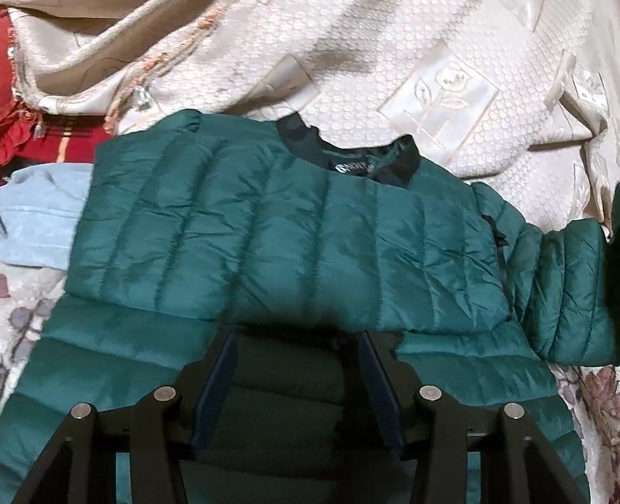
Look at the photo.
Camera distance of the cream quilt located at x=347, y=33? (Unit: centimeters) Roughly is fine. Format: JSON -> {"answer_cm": 27}
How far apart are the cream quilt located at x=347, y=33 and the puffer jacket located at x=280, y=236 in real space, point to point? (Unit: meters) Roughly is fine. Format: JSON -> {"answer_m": 0.26}
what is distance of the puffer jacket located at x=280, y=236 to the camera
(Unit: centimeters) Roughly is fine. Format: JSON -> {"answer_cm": 20}
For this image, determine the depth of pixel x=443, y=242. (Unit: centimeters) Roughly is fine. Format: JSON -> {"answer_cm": 24}
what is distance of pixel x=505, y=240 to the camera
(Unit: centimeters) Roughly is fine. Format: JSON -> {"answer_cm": 25}
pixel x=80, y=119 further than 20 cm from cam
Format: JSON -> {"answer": true}
